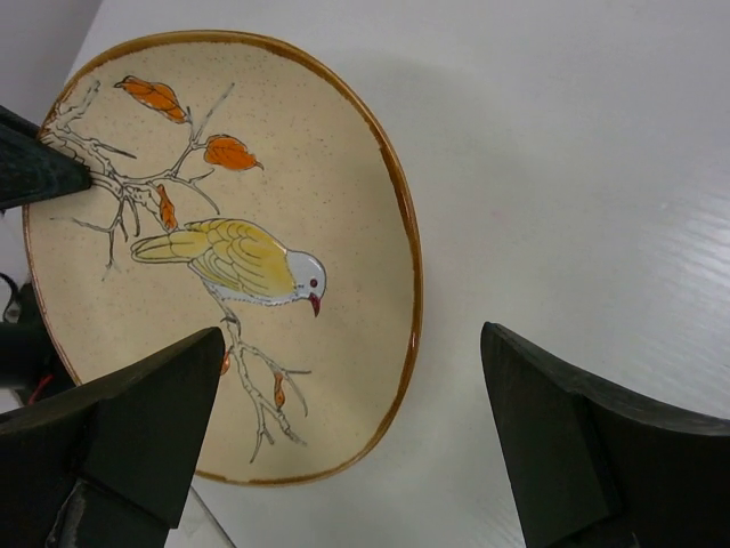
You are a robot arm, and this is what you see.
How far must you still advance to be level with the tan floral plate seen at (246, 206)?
approximately 2.5 inches
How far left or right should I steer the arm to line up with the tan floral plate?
1.8 inches to the left
